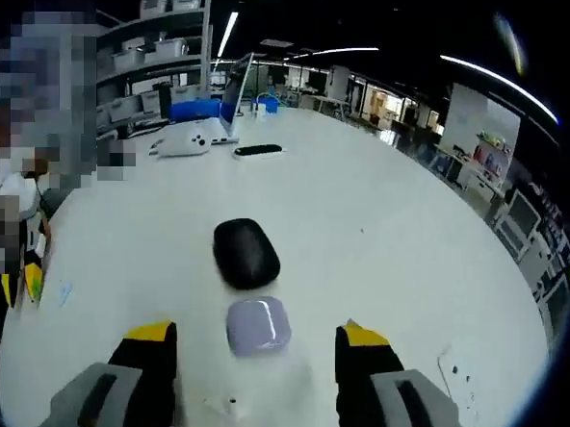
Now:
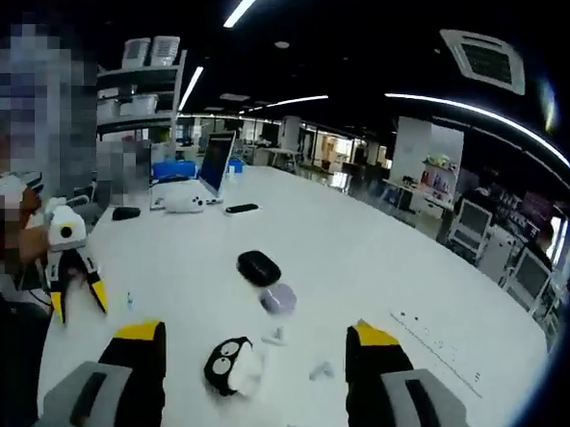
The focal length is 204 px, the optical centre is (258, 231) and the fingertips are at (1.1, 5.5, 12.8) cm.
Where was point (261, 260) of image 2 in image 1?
[247, 240]
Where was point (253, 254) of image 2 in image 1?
[239, 227]
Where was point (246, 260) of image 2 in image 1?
[223, 238]
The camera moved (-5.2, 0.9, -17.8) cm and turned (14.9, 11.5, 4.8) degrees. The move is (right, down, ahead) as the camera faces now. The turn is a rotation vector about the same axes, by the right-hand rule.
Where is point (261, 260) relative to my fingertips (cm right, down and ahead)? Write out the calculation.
In image 1: (247, 240)
Lens distortion: small
Corrected for the turn = (247, 240) rotated by (-14.9, -11.5, -4.8) degrees = (206, 299)
Disparity in x = 206 - 261 = -55 px
Pixels from centre = 206 - 258 = -52 px
Depth = (focal length × move right - pixels from centre × move ahead) / disparity = (204 × (-5.2) - (-52) × (-17.8)) / (-55) = (-1060.8 - 925.6) / (-55) = -1986.4 / (-55) = 36.1 cm
Right of the camera = (x - centre x) × depth / focal length = (261 - 258) × 36.1 / 204 = 0.5 cm
Down from the camera = (y - centre y) × depth / focal length = (260 - 231) × 36.1 / 204 = 5.1 cm
Offset = (right, down, depth) - fingertips = (0.5, 5.1, 36.1) - (1.1, 5.5, 12.8) = (-0.6, -0.4, 23.3) cm
Would the fingertips close on that exact spot? no
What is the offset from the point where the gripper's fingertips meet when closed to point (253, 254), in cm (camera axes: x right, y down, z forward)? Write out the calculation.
In image 1: (239, 227)
Lens distortion: small
Corrected for the turn = (239, 227) rotated by (-14.9, -11.5, -4.8) degrees = (197, 286)
Disparity in x = 197 - 253 = -56 px
Pixels from centre = 197 - 258 = -61 px
Depth = (focal length × move right - pixels from centre × move ahead) / disparity = (204 × (-5.2) - (-61) × (-17.8)) / (-56) = (-1060.8 - 1085.8) / (-56) = -2146.6 / (-56) = 38.3 cm
Right of the camera = (x - centre x) × depth / focal length = (253 - 258) × 38.3 / 204 = -0.9 cm
Down from the camera = (y - centre y) × depth / focal length = (254 - 231) × 38.3 / 204 = 4.3 cm
Offset = (right, down, depth) - fingertips = (-0.9, 4.3, 38.3) - (1.1, 5.5, 12.8) = (-2.0, -1.2, 25.5) cm
Would the fingertips close on that exact spot? no
